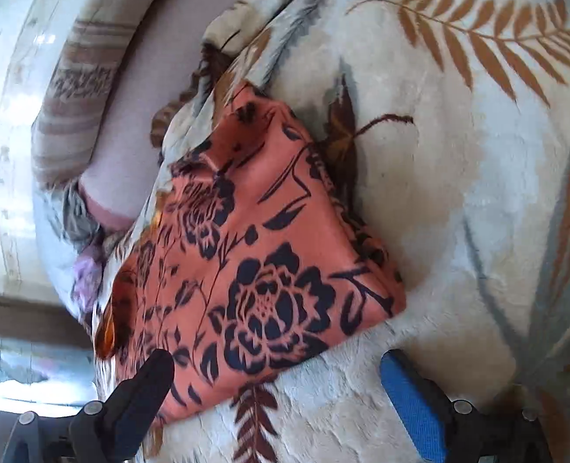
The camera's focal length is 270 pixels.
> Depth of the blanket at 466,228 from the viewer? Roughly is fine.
about 9 cm
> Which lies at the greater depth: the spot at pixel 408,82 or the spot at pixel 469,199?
the spot at pixel 408,82
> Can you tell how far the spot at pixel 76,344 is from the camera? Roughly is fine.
about 97 cm
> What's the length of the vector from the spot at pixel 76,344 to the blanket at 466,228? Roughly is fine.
about 153 cm
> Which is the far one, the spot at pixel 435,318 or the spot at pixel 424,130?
the spot at pixel 424,130
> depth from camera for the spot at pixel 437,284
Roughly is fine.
about 9 cm
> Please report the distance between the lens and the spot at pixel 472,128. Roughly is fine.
about 9 cm
